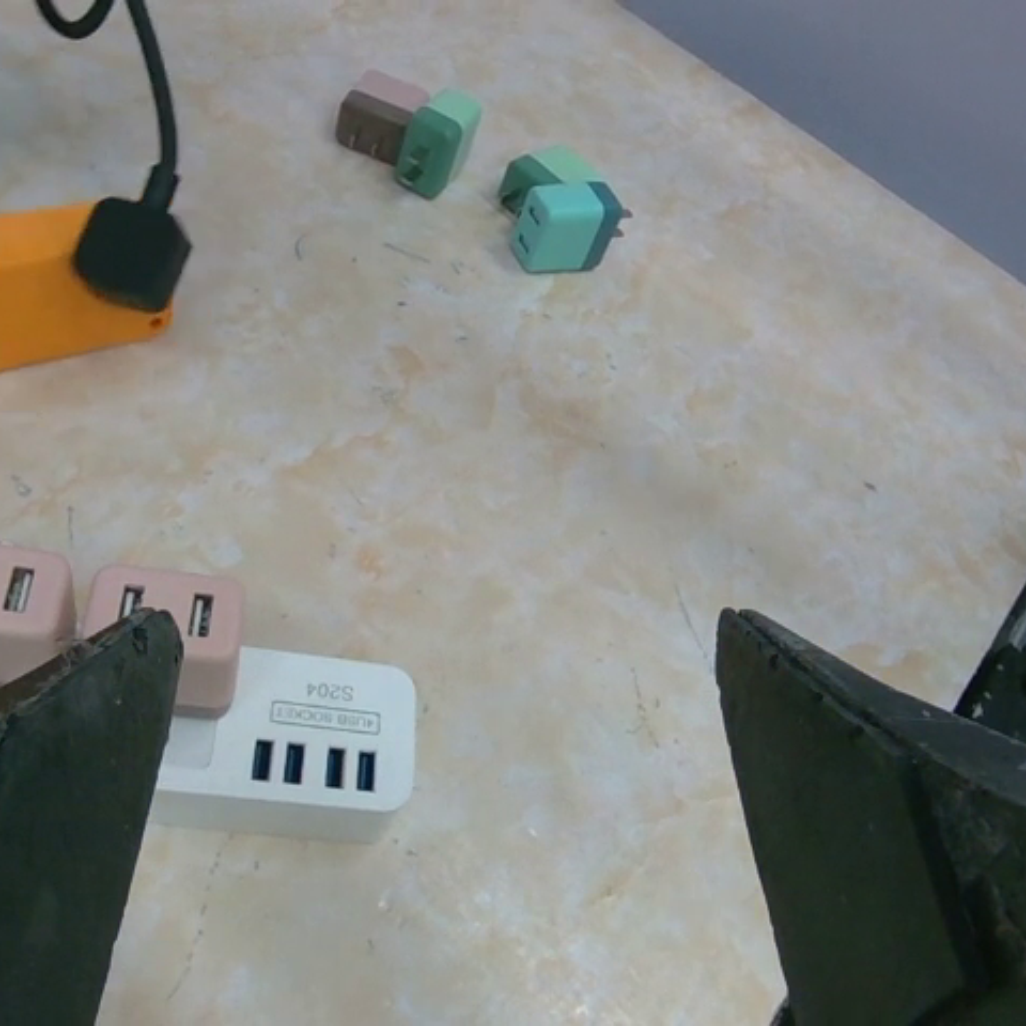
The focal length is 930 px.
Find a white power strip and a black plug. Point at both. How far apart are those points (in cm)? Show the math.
White power strip: pixel (293, 768), depth ≈ 27.2 cm
Black plug: pixel (131, 244), depth ≈ 33.2 cm
Difference across the image ≈ 18.5 cm
Depth difference = 33.2 - 27.2 = 6.0 cm
Straight-line distance = sqrt(difference across the image^2 + depth difference^2) = sqrt(18.5^2 + 6.0^2) = 19.4 cm
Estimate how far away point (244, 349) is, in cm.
40.5
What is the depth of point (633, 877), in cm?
31.2
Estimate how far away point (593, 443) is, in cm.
42.6
